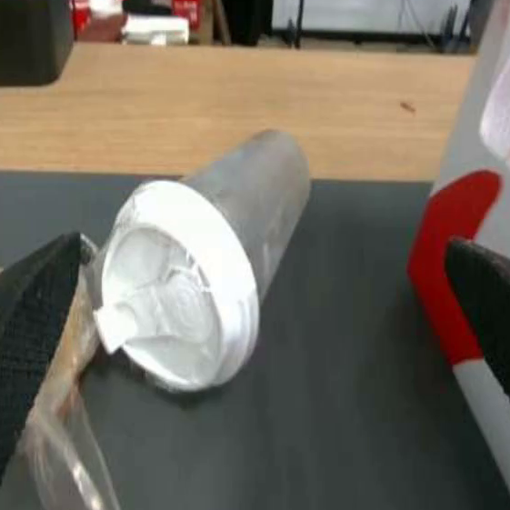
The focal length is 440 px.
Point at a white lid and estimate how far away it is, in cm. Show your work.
Pixel: (177, 279)
Opposite edges: (101, 272), (258, 299)
Apparent size = √((258 − 101)² + (299 − 272)²) = 159 px
Physical size ≈ 8.4 cm
Depth = focal length × physical size ÷ apparent size = 440 × 8.4 ÷ 159 = 23.2 cm
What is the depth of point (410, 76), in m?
0.545
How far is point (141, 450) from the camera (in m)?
0.232
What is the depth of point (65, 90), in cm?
49.5
